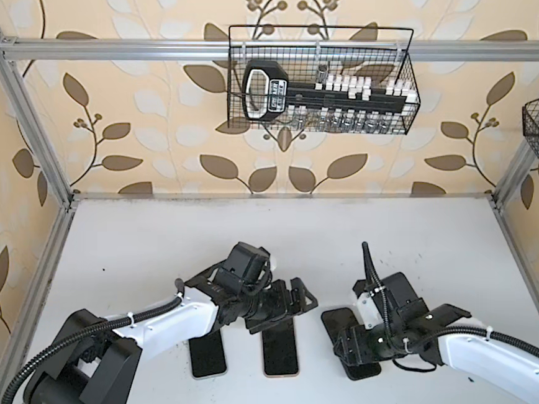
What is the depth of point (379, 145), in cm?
113.5
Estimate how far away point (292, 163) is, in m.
1.186
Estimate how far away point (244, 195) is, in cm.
125.6
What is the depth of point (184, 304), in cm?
61.8
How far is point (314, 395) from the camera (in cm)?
89.7
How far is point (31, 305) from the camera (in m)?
1.072
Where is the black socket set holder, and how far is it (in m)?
(338, 99), 0.838 m
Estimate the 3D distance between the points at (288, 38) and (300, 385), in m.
0.702
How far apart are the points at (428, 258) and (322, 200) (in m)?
0.309
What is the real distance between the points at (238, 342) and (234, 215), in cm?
38.6
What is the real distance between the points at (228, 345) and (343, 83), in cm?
56.5
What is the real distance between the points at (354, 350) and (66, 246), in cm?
74.9
